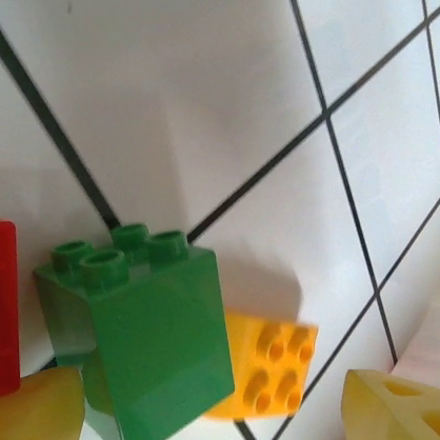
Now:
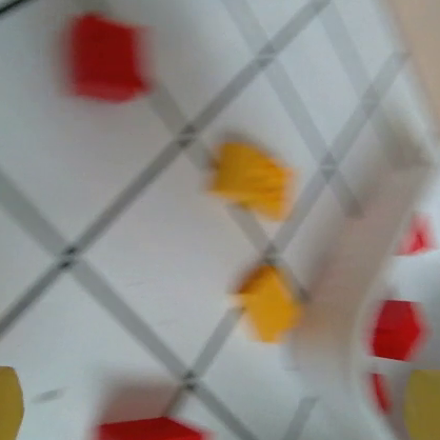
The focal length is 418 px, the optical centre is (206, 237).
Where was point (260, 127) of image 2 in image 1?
[290, 241]
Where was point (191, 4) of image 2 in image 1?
out of view
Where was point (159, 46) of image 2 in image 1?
[118, 85]
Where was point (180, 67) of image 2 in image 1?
[159, 133]
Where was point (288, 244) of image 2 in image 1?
[293, 429]
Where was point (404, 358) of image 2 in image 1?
out of view
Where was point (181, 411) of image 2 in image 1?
out of view
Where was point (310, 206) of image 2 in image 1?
[337, 360]
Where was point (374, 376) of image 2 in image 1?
out of view
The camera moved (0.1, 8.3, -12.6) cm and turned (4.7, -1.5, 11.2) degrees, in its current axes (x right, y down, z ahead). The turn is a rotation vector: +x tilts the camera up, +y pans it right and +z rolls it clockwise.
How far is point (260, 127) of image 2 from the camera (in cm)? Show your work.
Same point in image 1: (290, 241)
Lens distortion: small
With the camera's turn undone = (290, 241) rotated by (-4.7, 1.5, -11.2) degrees = (304, 258)
Shift in y = 258 - 127 = 131 px
Pixels from centre = 258 - 237 = 21 px
Depth = (focal length × move down - pixels from centre × move ahead) / shift = (418 × 8.3 - 21 × (-12.6)) / 131 = (3469.4 - (-264.6)) / 131 = 3734 / 131 = 28.5 cm
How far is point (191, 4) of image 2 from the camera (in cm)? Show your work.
Same point in image 1: out of view, so can't triangulate
Depth ≈ 25.4 cm
